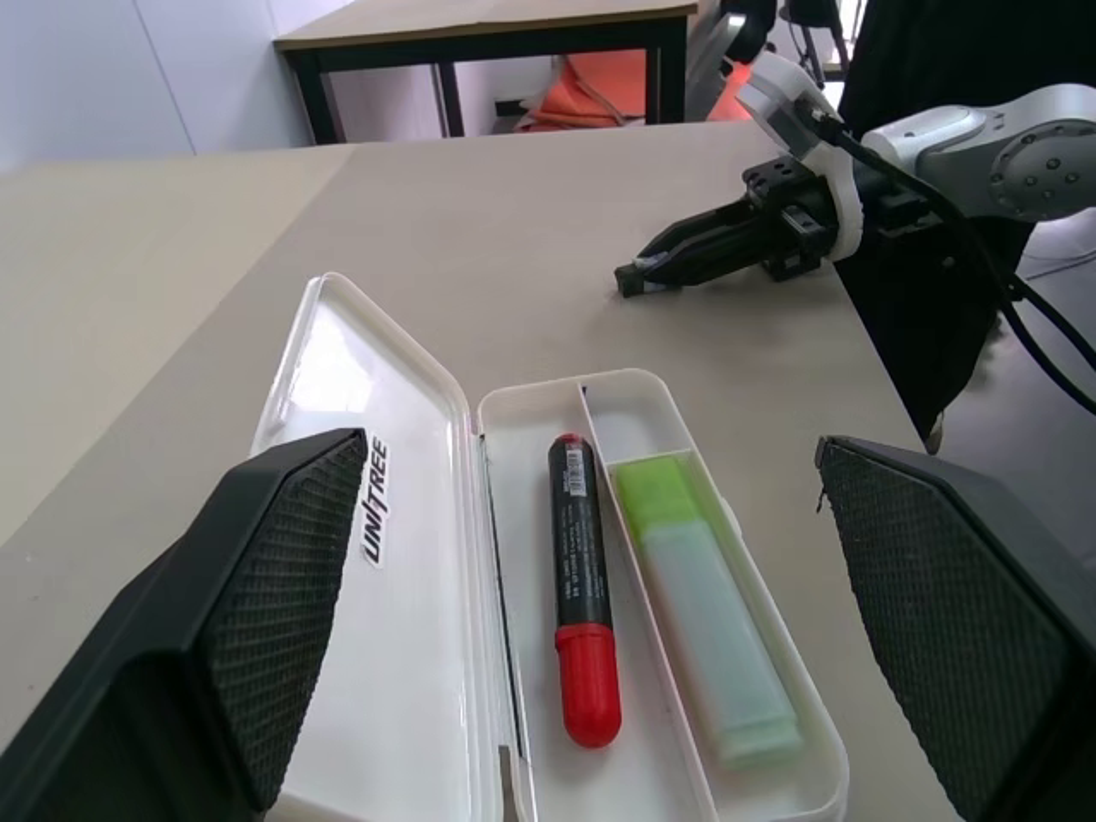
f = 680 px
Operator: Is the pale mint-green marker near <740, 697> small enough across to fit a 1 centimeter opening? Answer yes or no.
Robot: No.
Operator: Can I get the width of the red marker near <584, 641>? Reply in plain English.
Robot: About 1.6 centimeters across.
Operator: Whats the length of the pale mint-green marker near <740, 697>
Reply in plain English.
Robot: I'd put the pale mint-green marker near <740, 697> at 10.9 centimeters.
